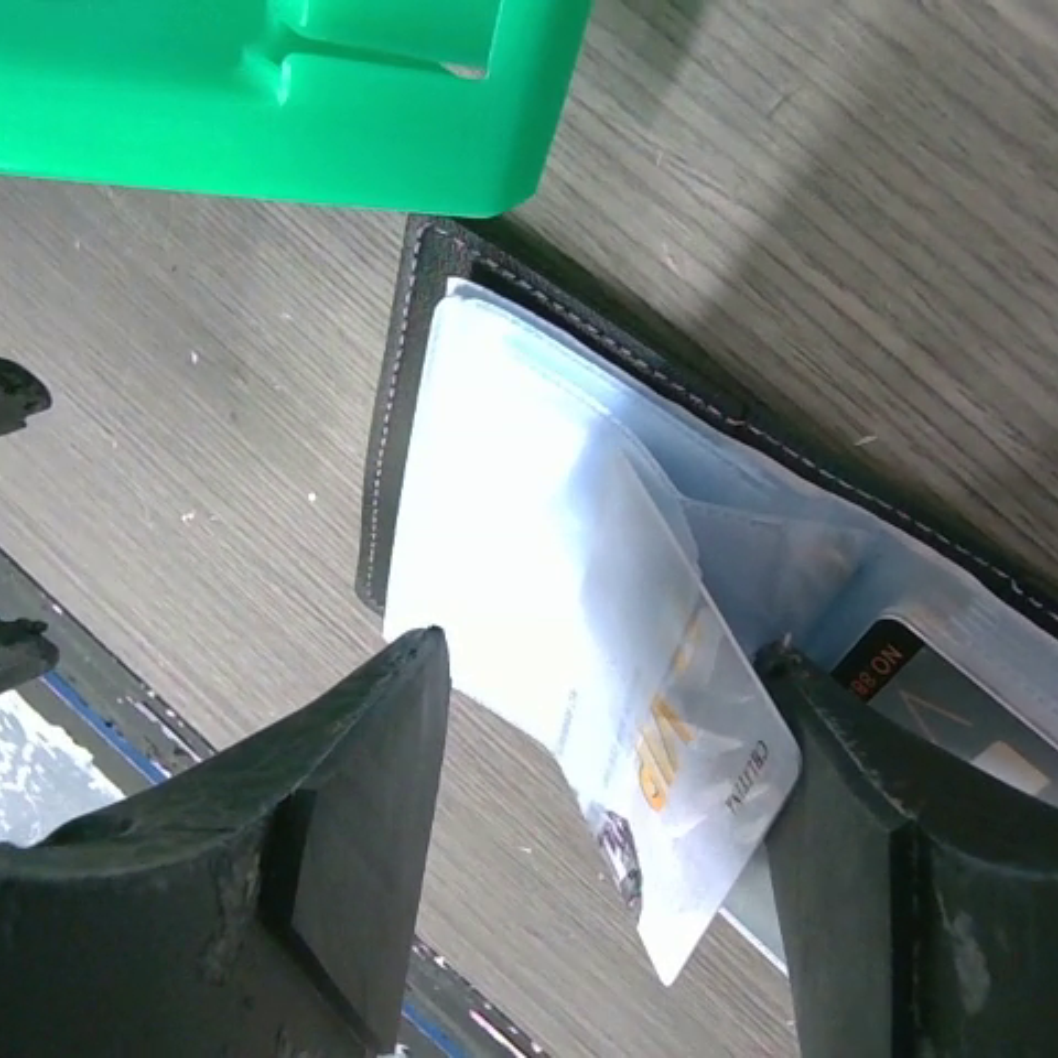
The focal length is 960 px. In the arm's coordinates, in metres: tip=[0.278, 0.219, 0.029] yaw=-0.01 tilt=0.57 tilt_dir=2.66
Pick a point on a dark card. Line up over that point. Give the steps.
Dark card: at (893, 662)
Where the gripper would land: (598, 652)
Error right in the picture ≈ 0.043 m
Error up in the picture ≈ 0.009 m
Picture right, in the arm's axes = (cos(yaw), sin(yaw)) = (cos(-0.01), sin(-0.01)) = (1.000, -0.010)
Picture up, in the arm's axes = (-sin(yaw), cos(yaw)) = (0.010, 1.000)
Move = error right × picture right + error up × picture up = 0.043 × (1.000, -0.010) + 0.009 × (0.010, 1.000) = (0.043, 0.009) m
Goal = tip + move = (0.278, 0.219) + (0.043, 0.009) = (0.321, 0.228) m
Distance to move = √(0.043² + 0.009²) = 0.044 m
Already lined up (within 0.02 m)? 0.044 ≥ 0.02, so no
